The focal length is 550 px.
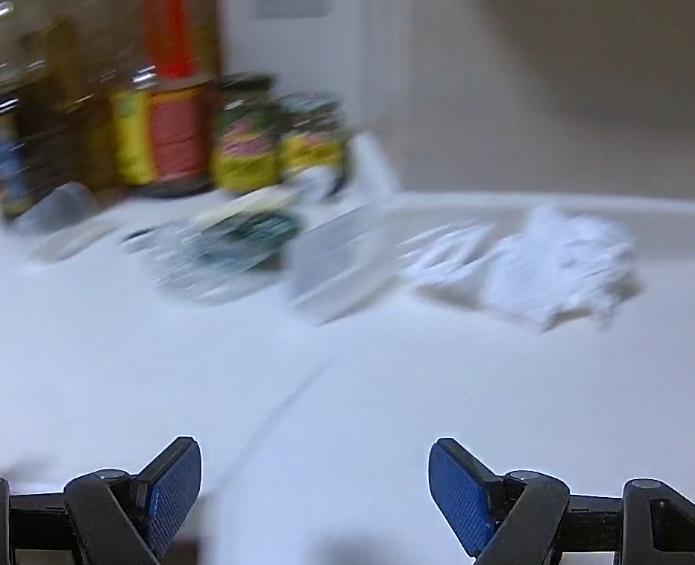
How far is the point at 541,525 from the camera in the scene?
0.247ft

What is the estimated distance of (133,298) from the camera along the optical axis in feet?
1.316

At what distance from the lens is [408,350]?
1.142 feet

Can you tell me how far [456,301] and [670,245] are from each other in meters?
0.233

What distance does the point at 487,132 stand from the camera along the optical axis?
0.404 m

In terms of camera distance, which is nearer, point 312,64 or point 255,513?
point 255,513

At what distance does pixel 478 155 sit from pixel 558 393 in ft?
0.628

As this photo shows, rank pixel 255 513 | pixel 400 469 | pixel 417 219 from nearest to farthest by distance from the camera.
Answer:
pixel 255 513 < pixel 400 469 < pixel 417 219

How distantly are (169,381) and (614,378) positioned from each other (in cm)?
27.7

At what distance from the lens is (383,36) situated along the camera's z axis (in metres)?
0.431

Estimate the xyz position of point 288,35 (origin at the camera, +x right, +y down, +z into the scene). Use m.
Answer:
(-0.060, -0.268, 0.562)

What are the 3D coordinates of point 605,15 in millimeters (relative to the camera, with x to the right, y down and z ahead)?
(201, -207, 364)

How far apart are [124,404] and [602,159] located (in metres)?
0.401

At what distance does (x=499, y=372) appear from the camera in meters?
0.330

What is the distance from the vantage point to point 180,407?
297 millimetres

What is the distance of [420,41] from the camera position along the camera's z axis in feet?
1.204

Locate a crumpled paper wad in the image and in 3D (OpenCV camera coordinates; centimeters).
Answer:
(562, 261), at (15.6, -1.6, 38.5)

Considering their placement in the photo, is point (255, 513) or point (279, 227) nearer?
point (255, 513)
